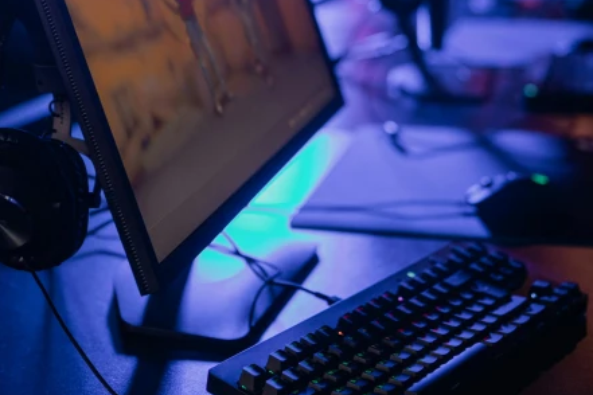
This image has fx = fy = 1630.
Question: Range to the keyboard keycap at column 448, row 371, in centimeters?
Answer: About 135.0 cm

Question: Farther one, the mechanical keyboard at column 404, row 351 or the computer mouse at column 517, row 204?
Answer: The computer mouse

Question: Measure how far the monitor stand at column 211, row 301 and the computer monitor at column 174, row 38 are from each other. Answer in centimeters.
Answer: About 25.5 cm

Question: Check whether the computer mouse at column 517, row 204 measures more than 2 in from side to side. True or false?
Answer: True

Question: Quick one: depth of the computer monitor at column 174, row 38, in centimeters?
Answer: About 155.1 cm

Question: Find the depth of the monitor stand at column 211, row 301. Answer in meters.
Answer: About 1.564 m

